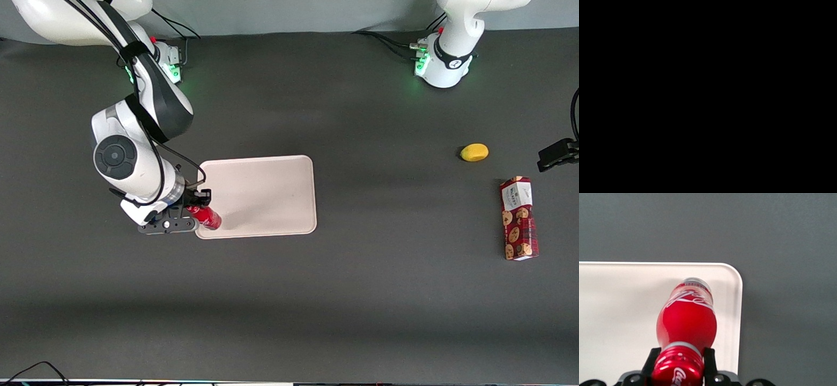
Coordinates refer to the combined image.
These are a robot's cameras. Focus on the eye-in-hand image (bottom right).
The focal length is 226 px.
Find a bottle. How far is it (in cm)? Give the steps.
Location: (686, 321)
Endpoints: (657, 339), (712, 344)
Size in pixels = √((712 − 657)² + (344 − 339)²) = 55 px
True size ≈ 4.1 cm
Distance from the camera = focal length × true size ÷ size in pixels = 226 × 4.1 ÷ 55 = 16.8 cm
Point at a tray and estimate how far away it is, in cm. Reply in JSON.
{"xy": [580, 318], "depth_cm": 37.7}
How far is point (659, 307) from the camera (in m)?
0.37
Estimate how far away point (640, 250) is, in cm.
34.8
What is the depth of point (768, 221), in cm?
33.0
